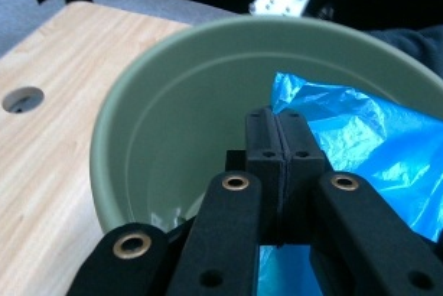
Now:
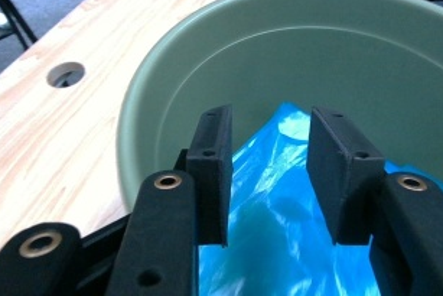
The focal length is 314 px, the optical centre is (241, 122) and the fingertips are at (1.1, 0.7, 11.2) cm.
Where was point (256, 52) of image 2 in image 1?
[217, 80]
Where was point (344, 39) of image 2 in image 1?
[296, 65]
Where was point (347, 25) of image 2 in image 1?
[298, 53]
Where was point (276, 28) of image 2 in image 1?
[237, 55]
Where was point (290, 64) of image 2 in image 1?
[249, 90]
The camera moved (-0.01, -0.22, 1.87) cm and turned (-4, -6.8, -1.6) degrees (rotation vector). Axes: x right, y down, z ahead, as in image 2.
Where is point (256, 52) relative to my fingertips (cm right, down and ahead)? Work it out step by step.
Same point in image 1: (217, 80)
Lens distortion: small
Without the rotation = (217, 80) rotated by (4, 6.8, 1.6) degrees = (256, 57)
Parallax in y = 57 − 52 = 5 px, too small to triangulate
Estimated depth ≈ 22.2 cm
Right of the camera = (x − centre x) × depth ÷ focal length = (256 − 241) × 22.2 ÷ 314 = 1.1 cm
Down from the camera = (y − centre y) × depth ÷ focal length = (52 − 122) × 22.2 ÷ 314 = -4.9 cm
Offset = (right, down, depth) − fingertips = (1.1, -4.9, 22.2) − (1.1, 0.7, 11.2) = (0.0, -5.6, 11.0) cm
Between the fingers? no
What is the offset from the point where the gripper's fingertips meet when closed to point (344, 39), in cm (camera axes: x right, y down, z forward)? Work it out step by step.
Same point in image 1: (296, 65)
Lens distortion: small
Without the rotation = (296, 65) rotated by (4, 6.8, 1.6) degrees = (339, 42)
Parallax in x = 339 − 344 = -5 px, too small to triangulate
Estimated depth ≈ 22.2 cm
Right of the camera = (x − centre x) × depth ÷ focal length = (344 − 241) × 22.2 ÷ 314 = 7.3 cm
Down from the camera = (y − centre y) × depth ÷ focal length = (39 − 122) × 22.2 ÷ 314 = -5.9 cm
Offset = (right, down, depth) − fingertips = (7.3, -5.9, 22.2) − (1.1, 0.7, 11.2) = (6.2, -6.6, 11.0) cm
Between the fingers? no
